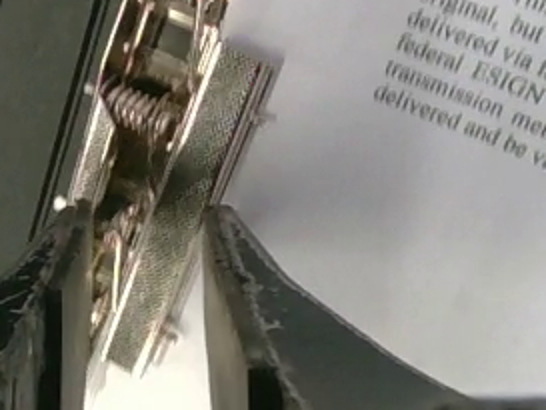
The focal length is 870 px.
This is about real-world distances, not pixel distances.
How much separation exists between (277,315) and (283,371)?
0.64 inches

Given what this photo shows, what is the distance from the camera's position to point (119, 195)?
15.5 cm

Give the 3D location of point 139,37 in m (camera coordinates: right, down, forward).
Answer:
(-0.023, -0.028, 0.143)

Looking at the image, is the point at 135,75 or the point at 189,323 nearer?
the point at 135,75

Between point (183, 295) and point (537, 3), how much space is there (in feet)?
0.263

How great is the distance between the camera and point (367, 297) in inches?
6.32

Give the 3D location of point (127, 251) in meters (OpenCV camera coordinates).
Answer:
(-0.027, 0.008, 0.160)

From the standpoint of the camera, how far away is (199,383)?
174mm

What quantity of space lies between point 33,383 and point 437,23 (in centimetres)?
8.6

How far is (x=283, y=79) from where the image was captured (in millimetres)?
146

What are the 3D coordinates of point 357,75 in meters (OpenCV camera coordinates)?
(0.013, -0.022, 0.144)

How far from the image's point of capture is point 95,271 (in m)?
0.161

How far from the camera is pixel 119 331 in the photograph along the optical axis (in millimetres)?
167

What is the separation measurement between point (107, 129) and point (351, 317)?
5.6cm

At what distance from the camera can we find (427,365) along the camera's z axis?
0.164 metres

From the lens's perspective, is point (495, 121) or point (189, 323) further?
point (189, 323)

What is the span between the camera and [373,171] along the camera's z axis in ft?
0.493

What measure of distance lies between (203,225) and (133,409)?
0.048 metres

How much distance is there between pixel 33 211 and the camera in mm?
167

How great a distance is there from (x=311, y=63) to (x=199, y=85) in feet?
0.063
